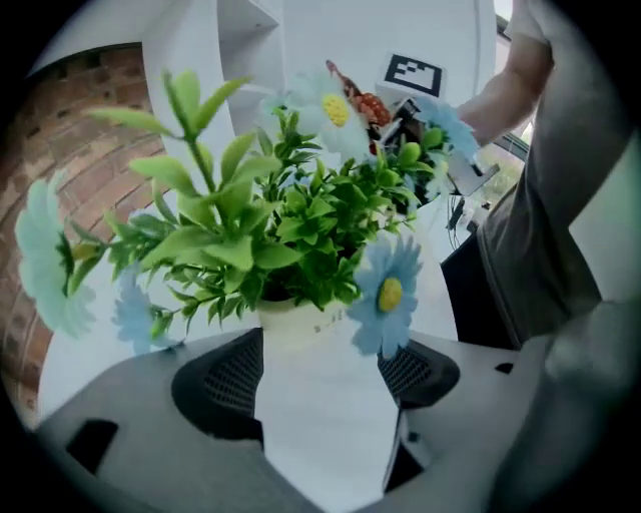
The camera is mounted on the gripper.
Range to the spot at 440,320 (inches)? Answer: Around 6.0 inches.
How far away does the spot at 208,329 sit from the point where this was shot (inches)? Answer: Around 6.1 inches.
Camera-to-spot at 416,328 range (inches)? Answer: Around 5.8 inches.
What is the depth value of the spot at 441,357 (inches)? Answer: Around 1.6 inches.
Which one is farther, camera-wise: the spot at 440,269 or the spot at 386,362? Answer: The spot at 440,269.
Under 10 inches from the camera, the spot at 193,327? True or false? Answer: True.
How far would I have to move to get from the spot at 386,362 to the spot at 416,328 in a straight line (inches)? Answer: Around 4.2 inches.
